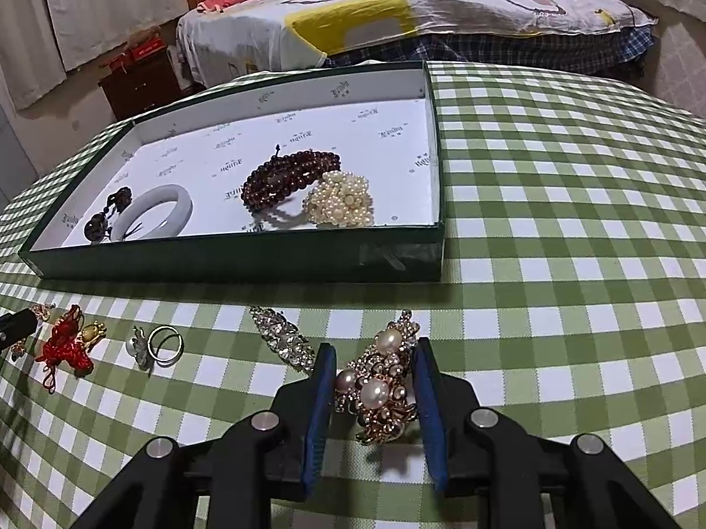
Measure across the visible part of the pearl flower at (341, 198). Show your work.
Physical span ≈ 3.5 cm
Opposite edges: (305, 198), (371, 198)
Span in the image = 371 − 305 = 66 px
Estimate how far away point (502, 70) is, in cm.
38.6
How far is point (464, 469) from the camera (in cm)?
6.2
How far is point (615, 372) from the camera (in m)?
0.115
